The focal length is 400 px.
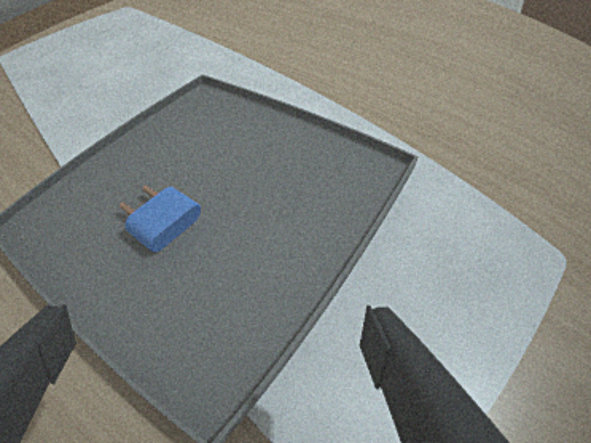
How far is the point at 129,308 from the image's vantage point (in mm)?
187

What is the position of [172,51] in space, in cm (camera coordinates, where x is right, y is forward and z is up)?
(-13.0, 39.0, 18.7)

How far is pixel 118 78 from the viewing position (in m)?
0.348

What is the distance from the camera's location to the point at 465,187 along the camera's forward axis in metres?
0.272

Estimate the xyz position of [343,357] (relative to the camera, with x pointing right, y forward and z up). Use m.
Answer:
(0.024, 0.184, -0.066)

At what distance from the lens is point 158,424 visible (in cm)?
15.5

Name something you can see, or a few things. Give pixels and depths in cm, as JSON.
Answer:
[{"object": "tray", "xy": [223, 266], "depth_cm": 21.0}, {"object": "charger", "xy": [161, 217], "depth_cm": 21.1}]

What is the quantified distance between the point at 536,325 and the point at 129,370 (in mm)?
222

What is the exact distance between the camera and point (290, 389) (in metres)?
0.171

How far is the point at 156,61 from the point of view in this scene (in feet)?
1.227

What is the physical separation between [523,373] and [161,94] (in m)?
0.347

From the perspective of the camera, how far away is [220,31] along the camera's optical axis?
17.30 inches

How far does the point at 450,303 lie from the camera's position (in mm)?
208

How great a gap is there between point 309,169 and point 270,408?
158 mm

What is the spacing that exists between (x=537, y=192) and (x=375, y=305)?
0.185 metres
